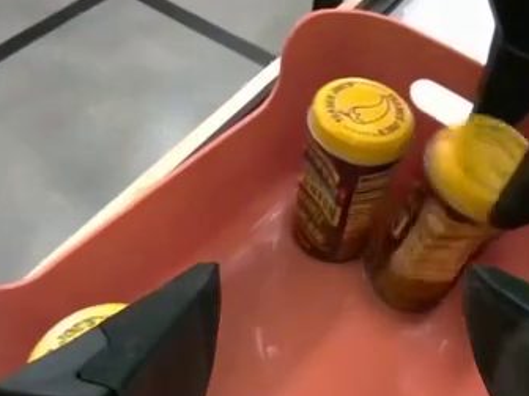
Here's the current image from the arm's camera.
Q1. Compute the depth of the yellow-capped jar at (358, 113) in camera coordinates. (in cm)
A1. 23.9 cm

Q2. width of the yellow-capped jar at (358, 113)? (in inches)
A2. 1.7 in

